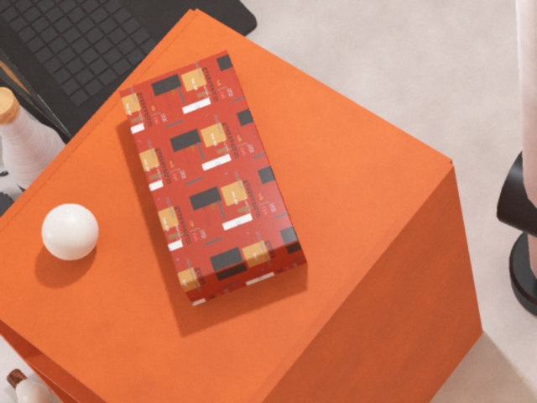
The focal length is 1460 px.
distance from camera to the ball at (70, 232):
3.6 ft
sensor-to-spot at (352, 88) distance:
5.0 ft
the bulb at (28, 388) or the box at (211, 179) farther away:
the bulb
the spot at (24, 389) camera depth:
4.6 ft
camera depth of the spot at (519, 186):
4.0 ft
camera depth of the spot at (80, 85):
5.2 ft
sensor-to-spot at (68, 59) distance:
5.3 ft
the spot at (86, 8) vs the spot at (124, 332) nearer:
the spot at (124, 332)
